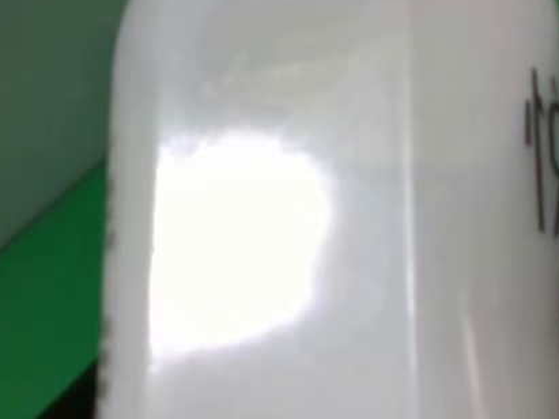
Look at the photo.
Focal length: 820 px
Looking through the camera, the point at (72,354) is about two hundred sixty-one millimetres away.
In this image, the depth of the point at (90,416) is roughly ninety-eight millimetres.
From the lens, the point at (29,400) is about two hundred fifty-five millimetres away.
The z-distance from the camera to the point at (150,397) is seventy-seven millimetres.
The camera sees the point at (78,363) at a depth of two hundred fifty-nine millimetres.
